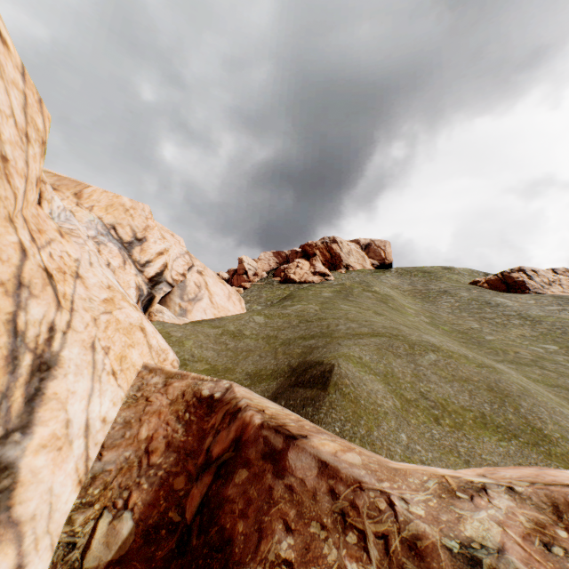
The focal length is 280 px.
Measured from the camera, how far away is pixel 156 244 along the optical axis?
52.2 ft

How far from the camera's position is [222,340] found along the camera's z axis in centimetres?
1406

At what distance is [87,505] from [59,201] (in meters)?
9.04

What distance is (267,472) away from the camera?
3.88 meters

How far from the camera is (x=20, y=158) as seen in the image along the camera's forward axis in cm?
521

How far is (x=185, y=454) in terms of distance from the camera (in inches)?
226

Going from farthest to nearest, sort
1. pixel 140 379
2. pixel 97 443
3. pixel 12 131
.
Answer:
1. pixel 140 379
2. pixel 97 443
3. pixel 12 131

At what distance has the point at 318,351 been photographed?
10.7m

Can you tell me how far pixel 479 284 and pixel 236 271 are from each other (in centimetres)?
5563

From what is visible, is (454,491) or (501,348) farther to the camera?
(501,348)

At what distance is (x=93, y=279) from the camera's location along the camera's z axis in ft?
26.7

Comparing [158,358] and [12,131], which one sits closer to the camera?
[12,131]

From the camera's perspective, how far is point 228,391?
7.18 m

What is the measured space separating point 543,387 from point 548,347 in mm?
10648

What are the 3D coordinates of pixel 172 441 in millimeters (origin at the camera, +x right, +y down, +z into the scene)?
(-2401, 3376, 6121)

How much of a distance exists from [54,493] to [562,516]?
24.3ft

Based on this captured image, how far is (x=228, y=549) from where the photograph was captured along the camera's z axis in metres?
3.41

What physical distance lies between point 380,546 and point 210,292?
20843mm

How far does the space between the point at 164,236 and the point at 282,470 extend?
16887 mm

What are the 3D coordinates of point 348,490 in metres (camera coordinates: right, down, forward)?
(0.81, 2.58, 3.56)

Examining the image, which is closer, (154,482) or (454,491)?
(454,491)

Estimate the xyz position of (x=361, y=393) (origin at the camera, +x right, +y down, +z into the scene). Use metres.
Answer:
(1.94, 2.74, 7.16)

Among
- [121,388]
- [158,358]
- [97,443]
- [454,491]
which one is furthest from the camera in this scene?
[158,358]
